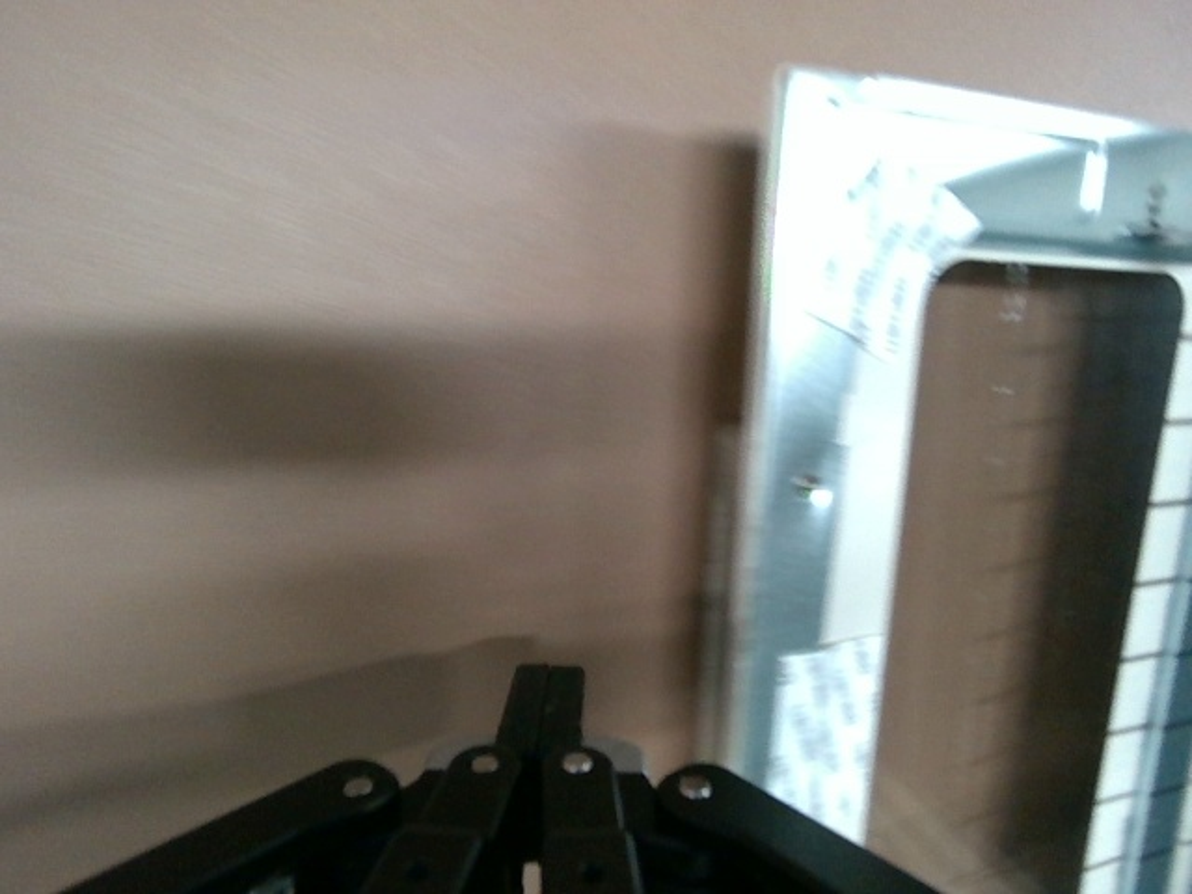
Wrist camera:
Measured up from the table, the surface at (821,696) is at 4 cm.
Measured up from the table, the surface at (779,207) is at 4 cm.
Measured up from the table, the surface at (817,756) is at 4 cm.
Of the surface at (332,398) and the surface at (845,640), the surface at (845,640) is higher.
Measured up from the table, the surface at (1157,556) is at 4 cm.
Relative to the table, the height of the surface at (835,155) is 4 cm.
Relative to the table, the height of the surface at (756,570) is 4 cm.
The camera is 16 cm above the table.
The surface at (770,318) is 4 cm above the table.
